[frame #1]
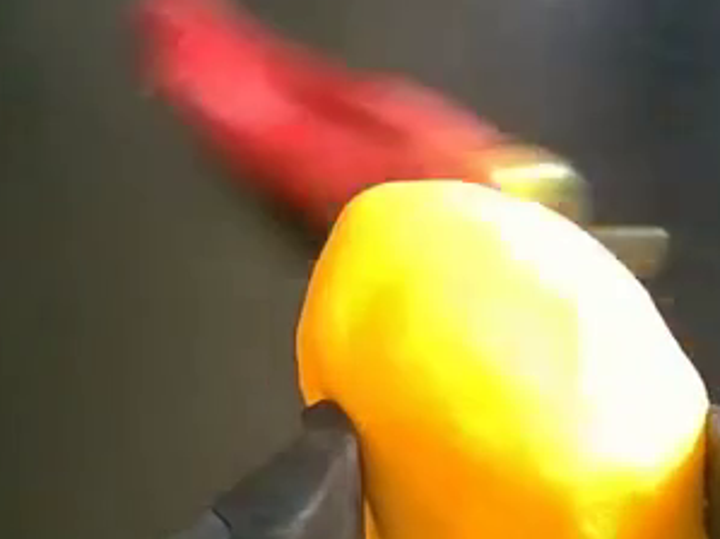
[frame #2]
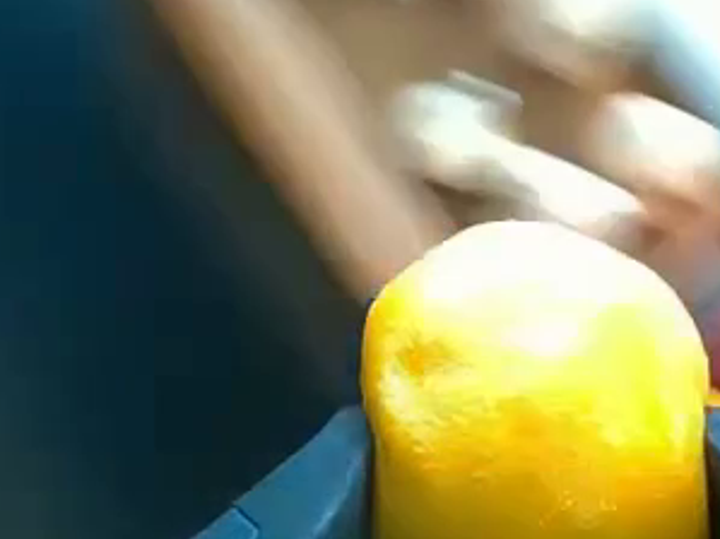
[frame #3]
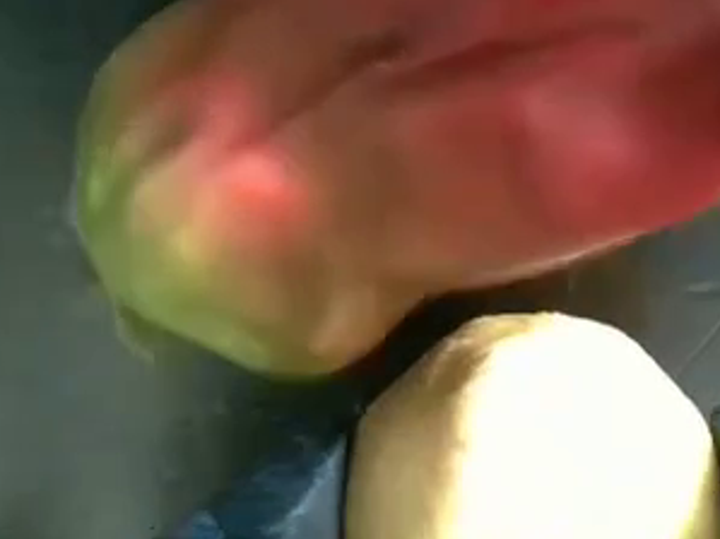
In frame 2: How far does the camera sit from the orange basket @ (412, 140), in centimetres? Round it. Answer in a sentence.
The depth of the orange basket @ (412, 140) is 28 centimeters.
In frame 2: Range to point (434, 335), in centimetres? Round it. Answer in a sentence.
The camera depth at point (434, 335) is 9 centimeters.
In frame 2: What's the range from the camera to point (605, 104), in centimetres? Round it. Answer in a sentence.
The distance from the camera to point (605, 104) is 33 centimeters.
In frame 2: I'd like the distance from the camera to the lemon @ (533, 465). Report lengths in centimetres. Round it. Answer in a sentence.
The lemon @ (533, 465) has a depth from the camera of 8 centimeters.
